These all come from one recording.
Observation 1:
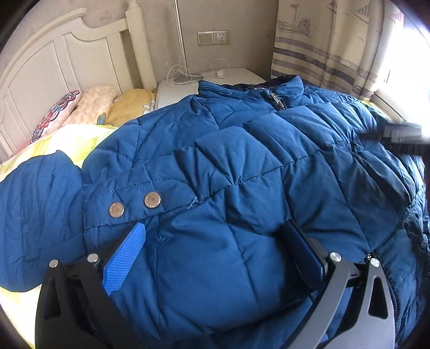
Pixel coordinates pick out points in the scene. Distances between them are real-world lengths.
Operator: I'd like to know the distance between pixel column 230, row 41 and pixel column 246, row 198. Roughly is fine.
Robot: 0.97 m.
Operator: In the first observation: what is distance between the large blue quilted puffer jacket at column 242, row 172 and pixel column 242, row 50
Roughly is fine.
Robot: 0.97 m.
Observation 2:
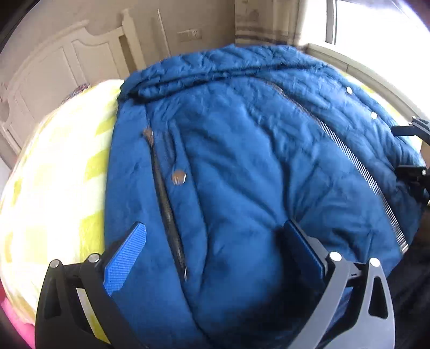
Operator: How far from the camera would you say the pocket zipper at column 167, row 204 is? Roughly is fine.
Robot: 0.13 m.
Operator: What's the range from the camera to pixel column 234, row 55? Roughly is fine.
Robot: 0.28 m.
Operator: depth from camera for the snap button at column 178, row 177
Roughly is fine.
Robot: 0.14 m.
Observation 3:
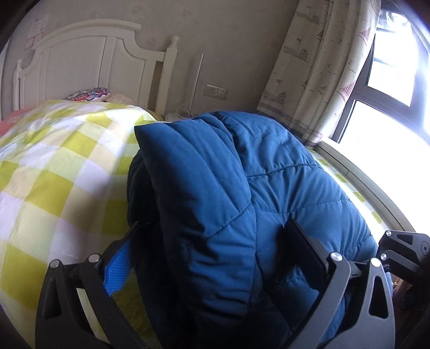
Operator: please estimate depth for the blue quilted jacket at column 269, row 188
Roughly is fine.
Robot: 0.11 m.
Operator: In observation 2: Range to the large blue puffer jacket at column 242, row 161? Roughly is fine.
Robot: 0.13 m.
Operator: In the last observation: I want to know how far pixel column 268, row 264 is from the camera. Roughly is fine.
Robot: 0.09 m.
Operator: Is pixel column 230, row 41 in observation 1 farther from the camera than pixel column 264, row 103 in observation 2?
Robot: Yes.
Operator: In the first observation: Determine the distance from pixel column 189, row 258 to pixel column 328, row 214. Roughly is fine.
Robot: 0.10 m.
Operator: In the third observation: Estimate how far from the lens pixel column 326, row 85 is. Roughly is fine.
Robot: 0.56 m.
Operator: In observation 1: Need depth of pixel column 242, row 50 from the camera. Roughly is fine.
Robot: 0.74 m.
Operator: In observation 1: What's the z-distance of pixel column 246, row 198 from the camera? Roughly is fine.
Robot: 0.11 m.
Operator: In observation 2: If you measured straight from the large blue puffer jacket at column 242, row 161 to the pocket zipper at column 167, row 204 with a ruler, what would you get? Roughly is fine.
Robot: 0.07 m.
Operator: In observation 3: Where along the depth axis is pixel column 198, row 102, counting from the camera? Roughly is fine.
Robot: 1.10 m.
